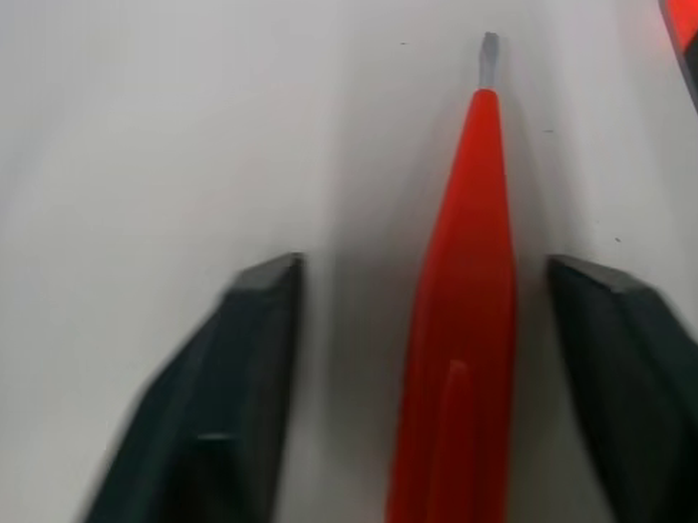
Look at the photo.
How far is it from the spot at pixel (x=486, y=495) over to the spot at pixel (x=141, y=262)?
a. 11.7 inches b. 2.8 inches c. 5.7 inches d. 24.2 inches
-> b. 2.8 inches
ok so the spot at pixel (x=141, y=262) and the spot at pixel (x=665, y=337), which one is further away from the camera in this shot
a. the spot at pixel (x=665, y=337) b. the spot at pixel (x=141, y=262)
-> b. the spot at pixel (x=141, y=262)
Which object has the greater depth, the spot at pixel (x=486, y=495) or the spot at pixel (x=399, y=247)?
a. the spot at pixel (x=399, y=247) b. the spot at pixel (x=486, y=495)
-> a. the spot at pixel (x=399, y=247)
